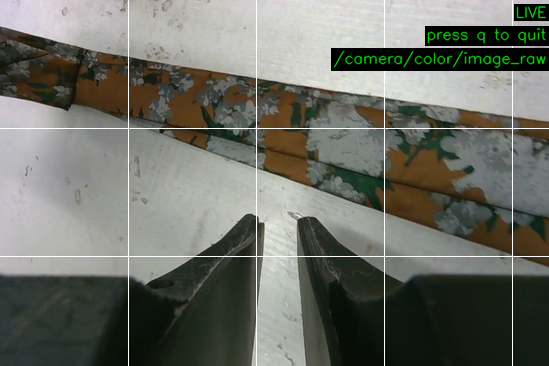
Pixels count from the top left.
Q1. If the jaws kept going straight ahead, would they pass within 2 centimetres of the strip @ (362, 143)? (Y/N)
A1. N

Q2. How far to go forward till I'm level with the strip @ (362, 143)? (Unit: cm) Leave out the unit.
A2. 3.8

